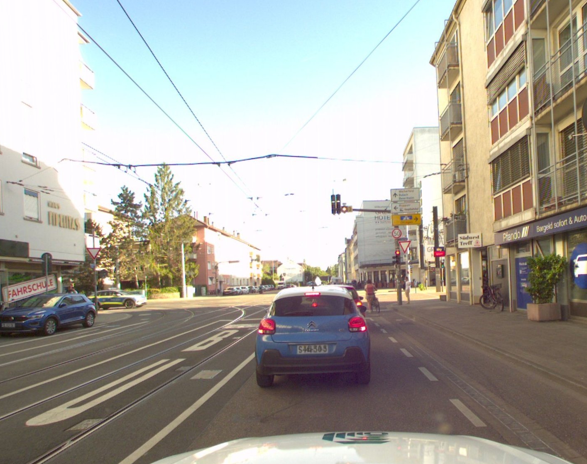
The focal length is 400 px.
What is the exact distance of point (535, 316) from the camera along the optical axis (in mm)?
10336

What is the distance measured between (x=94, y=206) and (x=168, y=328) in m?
16.9

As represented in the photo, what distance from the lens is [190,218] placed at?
63.7 metres

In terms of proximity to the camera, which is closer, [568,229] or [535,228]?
[568,229]

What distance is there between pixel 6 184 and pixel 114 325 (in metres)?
8.44

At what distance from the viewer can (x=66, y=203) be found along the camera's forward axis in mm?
25204

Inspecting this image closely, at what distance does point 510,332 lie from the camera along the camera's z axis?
347 inches

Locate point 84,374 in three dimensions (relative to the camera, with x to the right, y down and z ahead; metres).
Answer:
(-3.67, 2.57, 7.60)

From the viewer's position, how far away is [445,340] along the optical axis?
9.07m

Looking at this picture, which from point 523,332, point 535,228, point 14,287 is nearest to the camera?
point 523,332

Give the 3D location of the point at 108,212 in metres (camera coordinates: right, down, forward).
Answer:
(-26.31, -2.37, 64.39)

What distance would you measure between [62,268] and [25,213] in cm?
898

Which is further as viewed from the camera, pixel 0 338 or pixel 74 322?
pixel 74 322

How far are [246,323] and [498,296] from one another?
966 cm

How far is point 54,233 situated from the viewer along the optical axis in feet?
78.3

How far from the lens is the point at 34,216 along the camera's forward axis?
2266 centimetres

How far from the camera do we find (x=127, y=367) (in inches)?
322

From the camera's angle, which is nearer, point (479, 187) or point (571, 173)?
point (571, 173)

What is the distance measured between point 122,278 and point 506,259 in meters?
61.4

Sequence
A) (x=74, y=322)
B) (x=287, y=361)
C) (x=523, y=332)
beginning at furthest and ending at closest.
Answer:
1. (x=74, y=322)
2. (x=523, y=332)
3. (x=287, y=361)

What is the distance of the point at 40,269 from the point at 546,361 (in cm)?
2631

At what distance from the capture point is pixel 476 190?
56.7 ft

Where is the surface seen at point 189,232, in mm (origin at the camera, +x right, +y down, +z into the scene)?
(-14757, 347, 62674)
